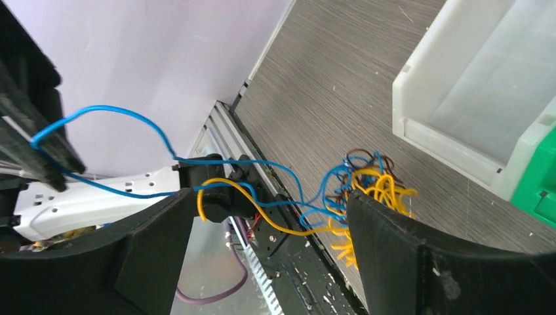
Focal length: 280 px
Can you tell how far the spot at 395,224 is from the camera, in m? 0.09
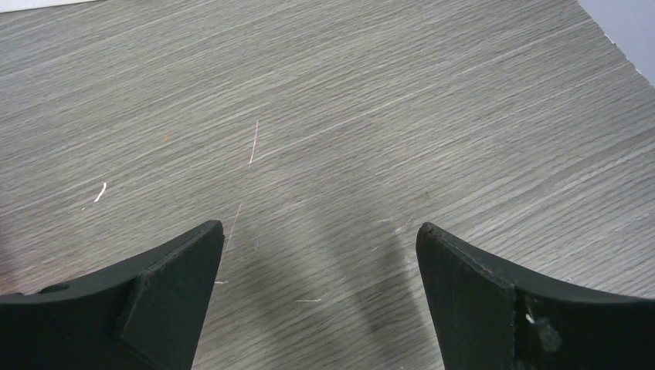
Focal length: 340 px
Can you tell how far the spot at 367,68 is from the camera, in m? 0.21
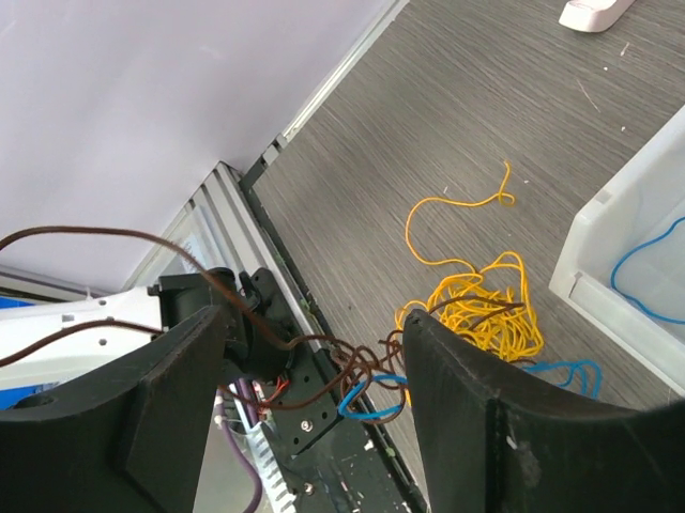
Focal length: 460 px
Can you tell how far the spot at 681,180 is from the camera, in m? 0.28
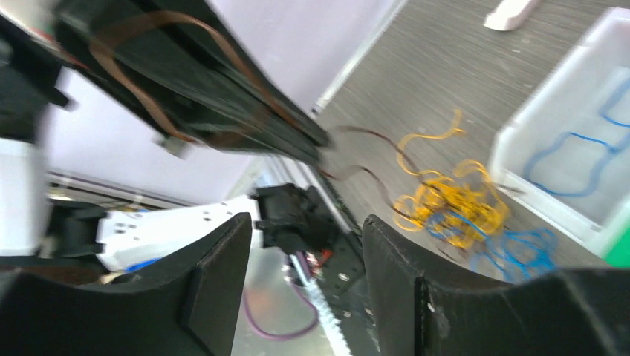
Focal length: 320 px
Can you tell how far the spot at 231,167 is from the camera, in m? 0.78
